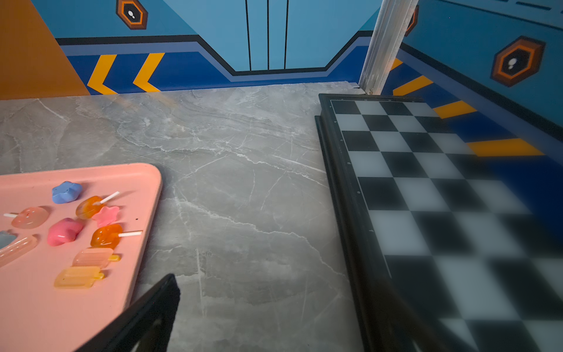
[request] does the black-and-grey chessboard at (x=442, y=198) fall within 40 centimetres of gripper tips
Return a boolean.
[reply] true
